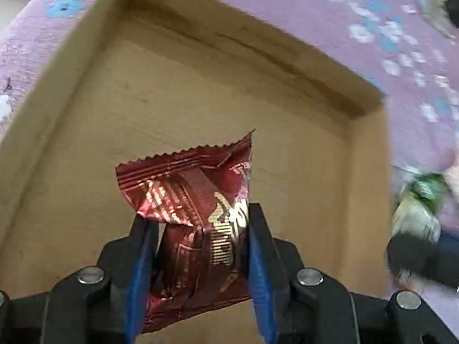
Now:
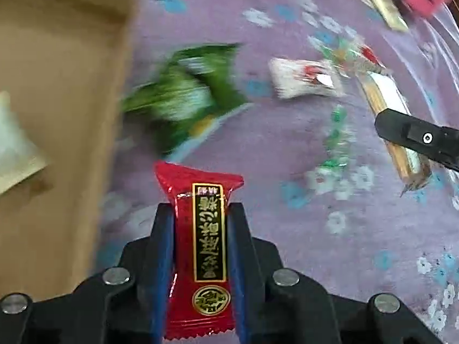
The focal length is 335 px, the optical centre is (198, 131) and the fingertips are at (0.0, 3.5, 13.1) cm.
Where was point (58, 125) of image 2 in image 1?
[304, 230]
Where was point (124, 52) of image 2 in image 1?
[364, 151]
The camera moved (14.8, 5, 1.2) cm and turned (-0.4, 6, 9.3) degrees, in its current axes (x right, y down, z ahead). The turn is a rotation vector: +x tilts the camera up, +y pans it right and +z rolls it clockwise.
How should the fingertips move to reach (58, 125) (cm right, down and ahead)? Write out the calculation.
In image 1: (304, 230)
Lens distortion: too large to triangulate
Depth by eye ≈ 19.1 cm
Right of the camera ≈ -8.5 cm
Down from the camera ≈ -0.3 cm
From the fingertips = (right, down, depth) - fingertips = (-8.5, -0.3, 19.1) - (0.0, 3.5, 13.1) = (-8.5, -3.8, 6.0) cm
Is that point where the fingertips would close? no
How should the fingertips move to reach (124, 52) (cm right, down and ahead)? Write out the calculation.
In image 1: (364, 151)
Lens distortion: too large to triangulate
Depth by eye ≈ 20.4 cm
Right of the camera ≈ -4.6 cm
Down from the camera ≈ -5.0 cm
From the fingertips = (right, down, depth) - fingertips = (-4.6, -5.0, 20.4) - (0.0, 3.5, 13.1) = (-4.6, -8.5, 7.3) cm
Is that point where the fingertips would close? no
